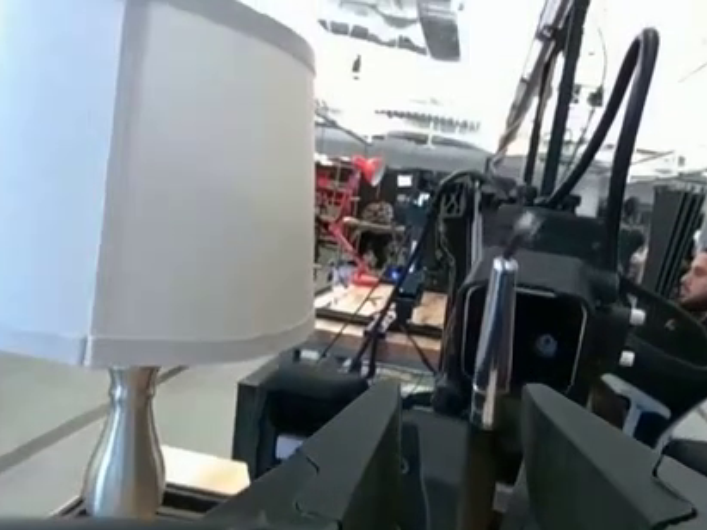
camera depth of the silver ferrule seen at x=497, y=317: 19.2cm
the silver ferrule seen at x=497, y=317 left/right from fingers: Right: 1.6cm
